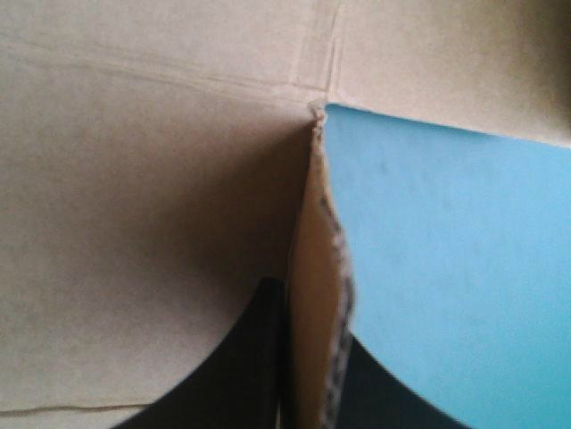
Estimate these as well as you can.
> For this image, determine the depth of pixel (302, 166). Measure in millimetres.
146
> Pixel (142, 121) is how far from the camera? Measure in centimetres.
12.8
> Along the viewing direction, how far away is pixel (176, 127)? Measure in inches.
5.2
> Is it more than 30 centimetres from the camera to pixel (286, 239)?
No.
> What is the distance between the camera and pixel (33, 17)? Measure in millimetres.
114
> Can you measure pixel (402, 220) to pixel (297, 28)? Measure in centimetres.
7.9
